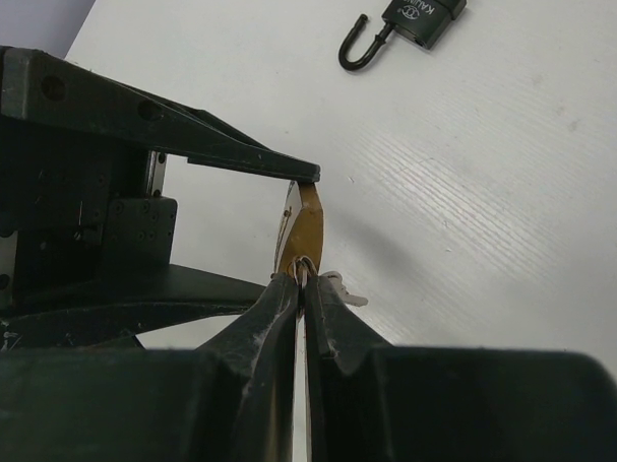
what is distance of the point at (x=480, y=176) to the camera
Measure in cm. Return JSON.
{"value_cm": 32.7}
is the black padlock seen at (x=408, y=18) nearer to camera compared to the key seen at (x=303, y=269)
Return JSON.
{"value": false}
depth from camera for the point at (x=315, y=279)
Measure in cm. Return JSON.
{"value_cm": 12.9}
Tell me the distance between the camera and the point at (x=601, y=176). Measure in cm. Return JSON.
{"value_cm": 29.0}
what is distance of the point at (x=93, y=228) to the camera
Measure in cm. Return JSON.
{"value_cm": 17.5}
How far does the point at (x=387, y=314) lie from the point of view of this shot? Measure in cm. Return JSON.
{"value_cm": 34.8}
Give me the range from the camera to the point at (x=47, y=187). Measure in cm. Return JSON.
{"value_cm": 14.6}
